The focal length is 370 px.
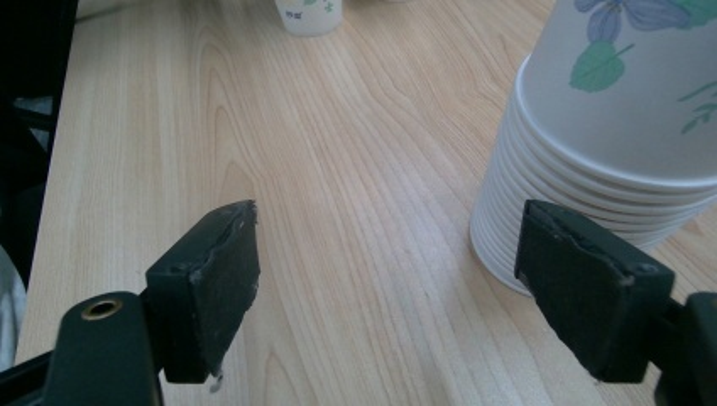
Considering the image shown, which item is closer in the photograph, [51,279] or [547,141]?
[547,141]

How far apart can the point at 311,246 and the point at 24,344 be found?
156 mm

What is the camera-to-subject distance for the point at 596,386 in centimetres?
15.4

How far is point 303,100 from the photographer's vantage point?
0.27 m

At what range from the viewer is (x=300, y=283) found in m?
0.19

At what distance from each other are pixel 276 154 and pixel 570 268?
20.1 cm

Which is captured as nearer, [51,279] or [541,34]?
[541,34]

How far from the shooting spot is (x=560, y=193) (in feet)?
0.38

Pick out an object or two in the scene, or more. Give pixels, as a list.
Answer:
- cup (308,16)

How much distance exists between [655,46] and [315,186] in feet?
0.58

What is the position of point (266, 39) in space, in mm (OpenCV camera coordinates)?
(-80, -142, 319)

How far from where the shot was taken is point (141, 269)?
0.679 feet

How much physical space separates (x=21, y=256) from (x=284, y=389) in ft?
0.75

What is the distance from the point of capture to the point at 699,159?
91mm

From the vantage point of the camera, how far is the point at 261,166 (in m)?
0.24

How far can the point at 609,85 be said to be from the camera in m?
0.09

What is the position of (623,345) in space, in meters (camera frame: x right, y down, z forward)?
(0.047, 0.026, 0.065)

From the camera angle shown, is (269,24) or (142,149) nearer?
(142,149)
